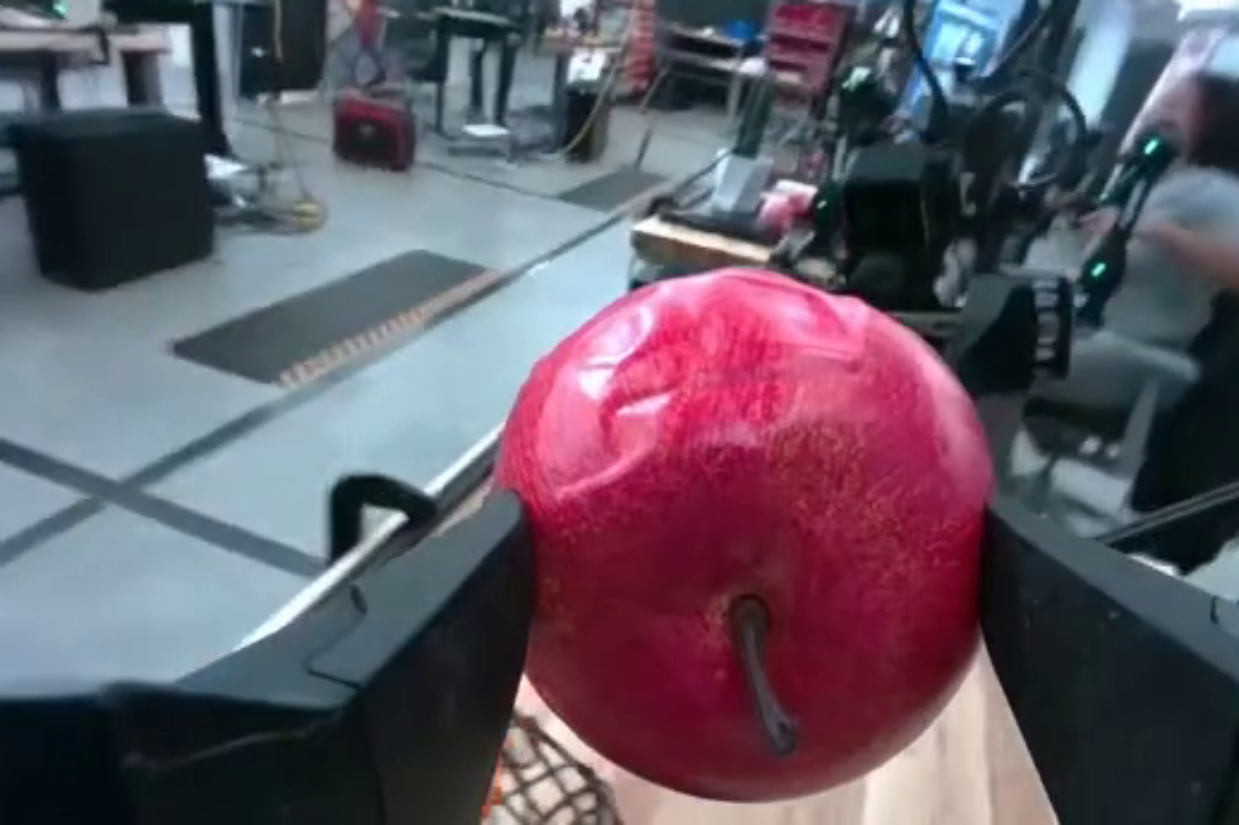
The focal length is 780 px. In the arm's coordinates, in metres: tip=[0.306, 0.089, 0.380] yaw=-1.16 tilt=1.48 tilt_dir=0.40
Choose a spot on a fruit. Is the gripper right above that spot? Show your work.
Fruit: pixel (748, 533)
Spot straight below the gripper: (769, 534)
Gap right in the picture ≈ -0.005 m
Gap up in the picture ≈ -0.012 m
Picture right, in the arm's axes = (cos(yaw), sin(yaw)) = (cos(-1.16), sin(-1.16)) = (0.399, -0.917)
Picture up, in the arm's axes = (-sin(yaw), cos(yaw)) = (0.917, 0.399)
Move = gap right * picture right + gap up * picture up = -0.005 * (0.399, -0.917) + (-0.012) * (0.917, 0.399) = (-0.013, 0.000) m
Target = tip + move = (0.306, 0.089) + (-0.013, 0.000) = (0.293, 0.089) m
Length of the move = sqrt((-0.013)^2 + 0.000^2) = 0.013 m
Lined up (within 0.02 m)? 0.013 < 0.02, so yes
